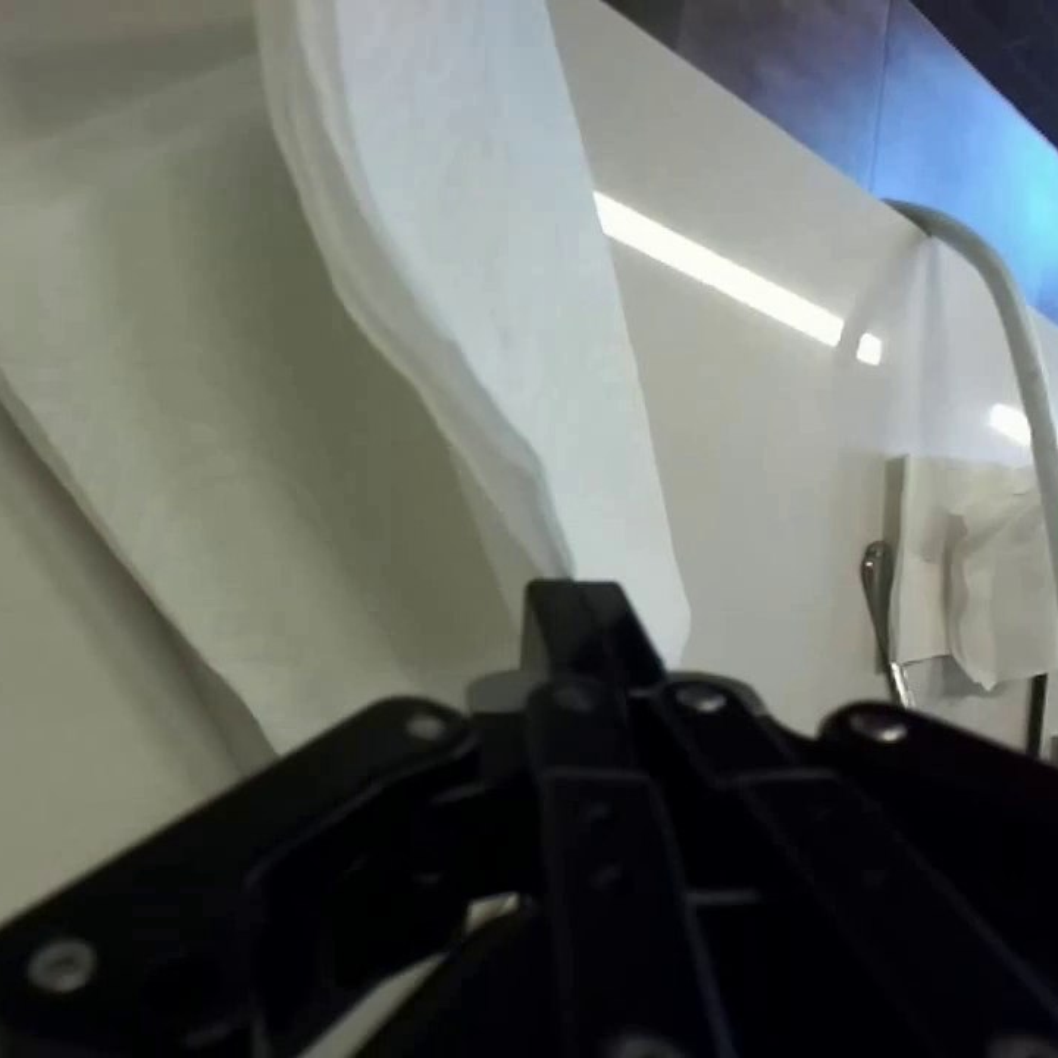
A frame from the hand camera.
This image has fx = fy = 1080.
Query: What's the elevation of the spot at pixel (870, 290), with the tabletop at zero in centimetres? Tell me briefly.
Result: Its height is 0.0 centimetres.
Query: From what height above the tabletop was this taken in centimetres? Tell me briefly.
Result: It's 18.6 centimetres up.
